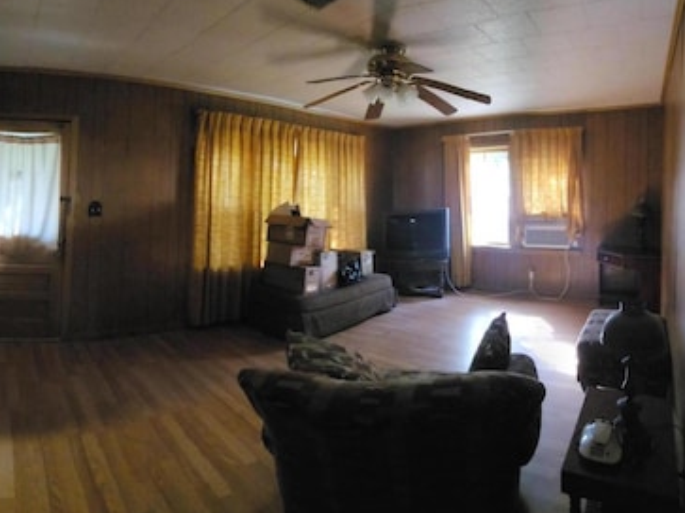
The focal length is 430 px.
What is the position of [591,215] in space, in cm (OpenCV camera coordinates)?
(272, -51, 546)

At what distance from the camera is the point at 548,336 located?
428 cm

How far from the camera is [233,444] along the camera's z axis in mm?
2160

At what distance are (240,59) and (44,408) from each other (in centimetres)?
267

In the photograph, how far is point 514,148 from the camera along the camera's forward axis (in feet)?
18.2

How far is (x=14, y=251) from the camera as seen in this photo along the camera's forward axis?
319 centimetres

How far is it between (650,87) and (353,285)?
321 centimetres

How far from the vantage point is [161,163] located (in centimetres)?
374

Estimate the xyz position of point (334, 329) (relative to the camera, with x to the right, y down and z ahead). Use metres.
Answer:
(-0.14, 0.64, 4.04)

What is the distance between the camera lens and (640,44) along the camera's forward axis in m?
3.10

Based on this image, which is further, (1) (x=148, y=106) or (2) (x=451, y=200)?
(2) (x=451, y=200)

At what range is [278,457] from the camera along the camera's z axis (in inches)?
58.4

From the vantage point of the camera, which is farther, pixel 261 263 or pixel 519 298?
pixel 519 298

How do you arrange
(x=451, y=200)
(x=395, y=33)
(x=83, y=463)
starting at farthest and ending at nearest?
(x=451, y=200)
(x=395, y=33)
(x=83, y=463)

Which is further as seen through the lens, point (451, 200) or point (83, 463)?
point (451, 200)

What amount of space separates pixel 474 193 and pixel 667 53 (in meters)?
2.81

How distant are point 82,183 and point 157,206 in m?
0.68

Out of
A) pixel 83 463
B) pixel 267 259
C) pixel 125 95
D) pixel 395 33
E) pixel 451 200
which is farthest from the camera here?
pixel 451 200

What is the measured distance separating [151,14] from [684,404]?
3027 mm

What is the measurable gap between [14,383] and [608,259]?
545 cm

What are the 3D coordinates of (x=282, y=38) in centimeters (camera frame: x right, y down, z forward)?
(-42, -144, 267)

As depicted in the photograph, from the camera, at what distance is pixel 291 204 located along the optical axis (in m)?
4.37

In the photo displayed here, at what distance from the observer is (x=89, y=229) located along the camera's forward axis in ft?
11.2
